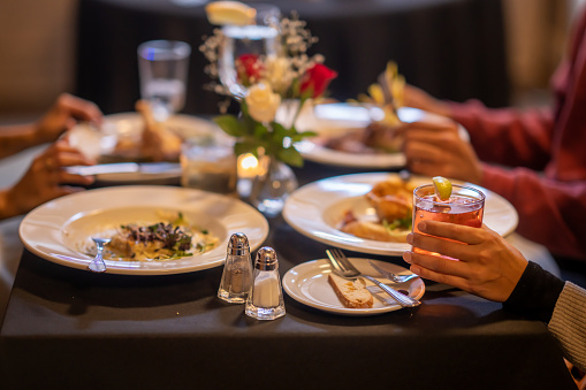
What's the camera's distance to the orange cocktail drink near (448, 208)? about 112.1 cm
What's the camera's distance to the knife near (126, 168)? about 148.7 cm
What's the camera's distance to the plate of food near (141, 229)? about 122.8 cm
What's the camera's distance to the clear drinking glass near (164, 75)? about 164.7 cm
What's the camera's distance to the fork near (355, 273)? about 117.3 cm
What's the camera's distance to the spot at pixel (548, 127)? about 188.7 cm
